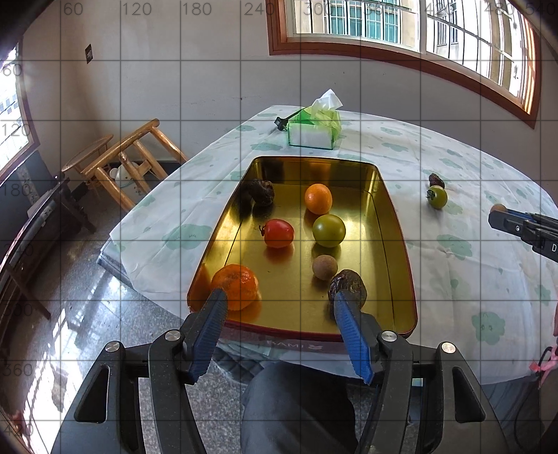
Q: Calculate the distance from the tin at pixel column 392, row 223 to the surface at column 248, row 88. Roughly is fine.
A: roughly 114 centimetres
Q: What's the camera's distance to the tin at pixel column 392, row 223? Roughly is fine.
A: roughly 21 centimetres
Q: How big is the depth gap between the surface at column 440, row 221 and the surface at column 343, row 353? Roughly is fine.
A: roughly 10 centimetres
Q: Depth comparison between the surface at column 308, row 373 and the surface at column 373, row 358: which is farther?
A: the surface at column 308, row 373
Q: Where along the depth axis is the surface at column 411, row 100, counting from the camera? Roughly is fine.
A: roughly 76 centimetres
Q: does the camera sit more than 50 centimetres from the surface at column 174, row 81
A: yes
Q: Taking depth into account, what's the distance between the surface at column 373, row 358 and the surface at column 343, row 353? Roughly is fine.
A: roughly 11 centimetres
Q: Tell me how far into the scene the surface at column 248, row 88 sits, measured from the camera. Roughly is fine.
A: roughly 101 centimetres
